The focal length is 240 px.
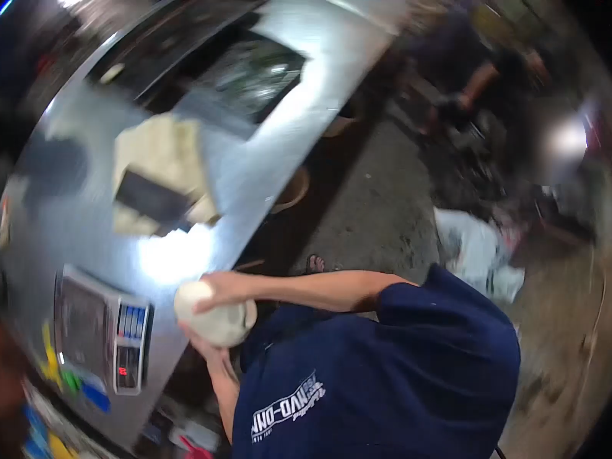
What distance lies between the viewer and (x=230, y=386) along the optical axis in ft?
1.364

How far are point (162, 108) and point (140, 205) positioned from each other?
1.087 feet

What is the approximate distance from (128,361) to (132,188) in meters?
0.488

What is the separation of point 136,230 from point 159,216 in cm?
8.1

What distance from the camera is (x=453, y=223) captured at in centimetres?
154.2

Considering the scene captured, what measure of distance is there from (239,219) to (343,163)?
119.9 centimetres

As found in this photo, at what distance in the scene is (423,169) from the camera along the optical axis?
174.5 cm

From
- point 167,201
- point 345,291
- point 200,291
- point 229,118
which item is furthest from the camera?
point 229,118

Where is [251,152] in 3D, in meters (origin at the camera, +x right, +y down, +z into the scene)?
(-0.161, -0.232, 0.670)

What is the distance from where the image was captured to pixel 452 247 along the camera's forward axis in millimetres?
1469

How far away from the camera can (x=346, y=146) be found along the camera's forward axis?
1654 mm

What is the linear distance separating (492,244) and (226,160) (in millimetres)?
1973

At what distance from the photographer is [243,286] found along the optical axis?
40.5cm

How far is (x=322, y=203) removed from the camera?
1.621 meters

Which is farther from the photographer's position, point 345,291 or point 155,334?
point 155,334

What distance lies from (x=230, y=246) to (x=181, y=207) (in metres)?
0.178

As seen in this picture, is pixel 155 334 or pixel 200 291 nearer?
pixel 200 291

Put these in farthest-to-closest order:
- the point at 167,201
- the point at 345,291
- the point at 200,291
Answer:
1. the point at 167,201
2. the point at 200,291
3. the point at 345,291

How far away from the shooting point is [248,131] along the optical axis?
0.669 m

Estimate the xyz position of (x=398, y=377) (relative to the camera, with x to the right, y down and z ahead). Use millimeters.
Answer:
(84, 128, 165)

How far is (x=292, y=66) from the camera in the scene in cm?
72.9

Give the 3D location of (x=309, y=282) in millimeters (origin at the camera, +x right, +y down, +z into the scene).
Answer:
(6, 91, 397)
